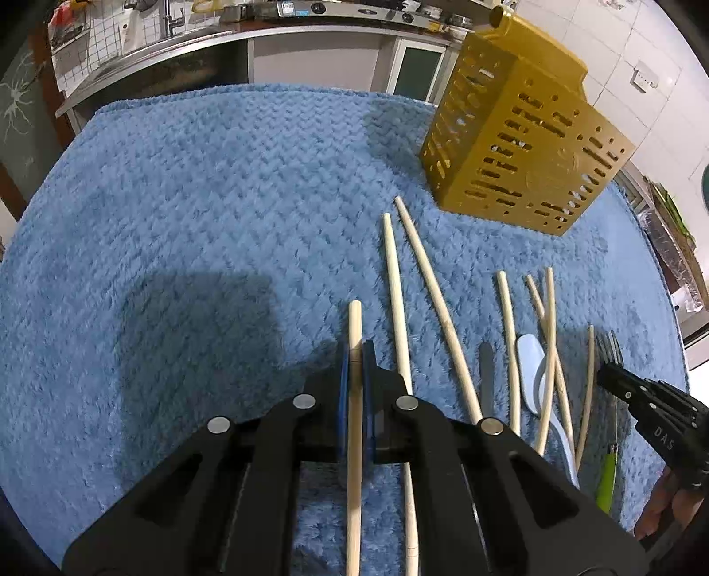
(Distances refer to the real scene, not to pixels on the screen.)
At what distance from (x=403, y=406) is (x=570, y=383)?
165 mm

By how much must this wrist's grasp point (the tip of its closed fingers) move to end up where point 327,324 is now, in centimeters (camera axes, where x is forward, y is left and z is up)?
(0.7, 1.3, 1.3)

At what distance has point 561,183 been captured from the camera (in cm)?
15.9

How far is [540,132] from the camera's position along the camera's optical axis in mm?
124

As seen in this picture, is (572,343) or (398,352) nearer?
(398,352)

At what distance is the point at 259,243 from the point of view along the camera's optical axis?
154 millimetres

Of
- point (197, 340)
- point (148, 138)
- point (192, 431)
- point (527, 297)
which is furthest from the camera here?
point (148, 138)

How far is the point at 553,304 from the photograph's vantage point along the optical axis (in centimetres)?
15.9

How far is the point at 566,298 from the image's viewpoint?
178 mm

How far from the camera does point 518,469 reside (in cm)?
4.6

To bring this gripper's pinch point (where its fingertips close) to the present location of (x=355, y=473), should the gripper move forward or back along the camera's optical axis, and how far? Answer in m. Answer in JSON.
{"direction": "back", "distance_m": 0.029}

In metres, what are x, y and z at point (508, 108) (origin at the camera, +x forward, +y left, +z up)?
(0.115, -0.089, 0.100)

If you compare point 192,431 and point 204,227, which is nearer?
point 192,431

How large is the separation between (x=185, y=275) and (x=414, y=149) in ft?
0.693

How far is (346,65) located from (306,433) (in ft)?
3.850

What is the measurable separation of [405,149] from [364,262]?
13.2 cm

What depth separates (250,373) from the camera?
0.119m

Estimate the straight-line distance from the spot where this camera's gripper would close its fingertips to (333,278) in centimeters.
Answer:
4.4

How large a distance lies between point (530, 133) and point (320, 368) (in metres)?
0.185

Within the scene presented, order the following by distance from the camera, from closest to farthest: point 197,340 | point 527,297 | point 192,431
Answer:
point 192,431 → point 197,340 → point 527,297

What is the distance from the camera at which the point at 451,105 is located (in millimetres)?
162

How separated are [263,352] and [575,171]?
0.246 meters

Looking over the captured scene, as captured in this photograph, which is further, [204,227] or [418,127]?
[418,127]

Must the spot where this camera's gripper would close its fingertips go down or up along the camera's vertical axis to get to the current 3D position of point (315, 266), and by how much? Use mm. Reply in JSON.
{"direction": "up", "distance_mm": 44}

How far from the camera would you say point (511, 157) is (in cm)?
14.6

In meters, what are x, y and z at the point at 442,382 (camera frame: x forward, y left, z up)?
(0.132, -0.046, -0.052)

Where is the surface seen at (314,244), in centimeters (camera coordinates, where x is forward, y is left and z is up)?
(16.0, 2.4, 2.3)
